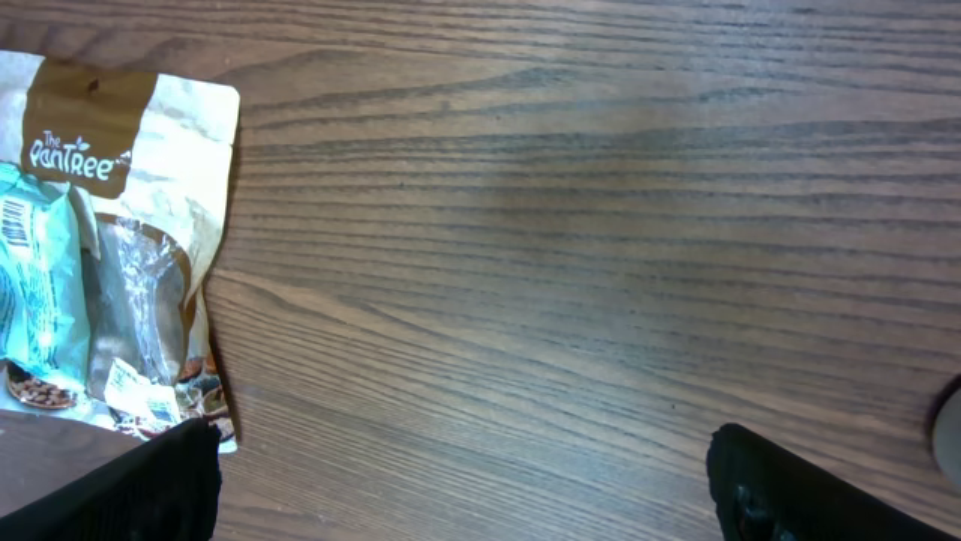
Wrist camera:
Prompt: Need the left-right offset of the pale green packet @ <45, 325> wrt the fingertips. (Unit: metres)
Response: left by 0.239m

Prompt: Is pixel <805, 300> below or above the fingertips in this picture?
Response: above

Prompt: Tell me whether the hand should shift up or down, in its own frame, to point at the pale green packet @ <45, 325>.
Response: down

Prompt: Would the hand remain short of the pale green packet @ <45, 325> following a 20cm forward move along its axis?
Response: no

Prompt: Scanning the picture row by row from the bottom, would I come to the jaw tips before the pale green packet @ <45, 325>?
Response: yes

